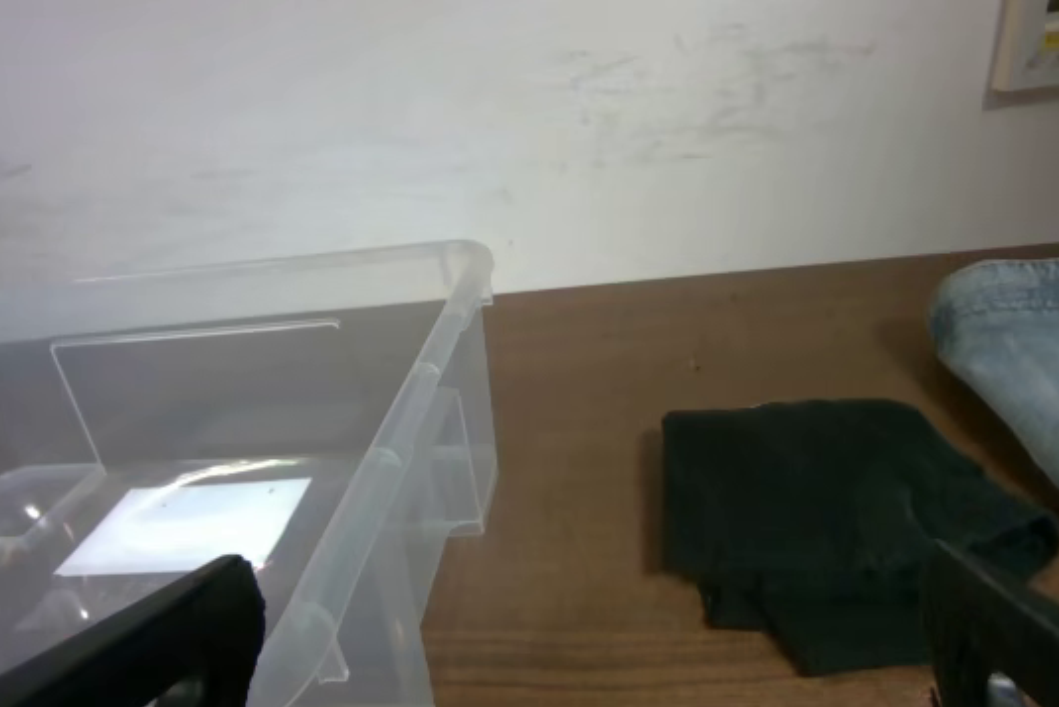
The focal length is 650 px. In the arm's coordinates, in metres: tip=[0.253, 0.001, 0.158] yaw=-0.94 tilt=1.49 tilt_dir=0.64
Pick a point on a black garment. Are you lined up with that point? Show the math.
Black garment: at (818, 515)
Spot straight below the gripper: below the picture
Error right in the picture ≈ 0.098 m
Error up in the picture ≈ 0.149 m
Picture right, in the arm's axes = (cos(yaw), sin(yaw)) = (cos(-0.94), sin(-0.94)) = (0.590, -0.808)
Picture up, in the arm's axes = (-sin(yaw), cos(yaw)) = (0.808, 0.590)
Move = error right * picture right + error up * picture up = 0.098 * (0.590, -0.808) + 0.149 * (0.808, 0.590) = (0.178, 0.009) m
Target = tip + move = (0.253, 0.001) + (0.178, 0.009) = (0.431, 0.010) m
Length of the move = sqrt(0.178^2 + 0.009^2) = 0.178 m
Lined up (within 0.02 m)? 0.178 >= 0.02, so no
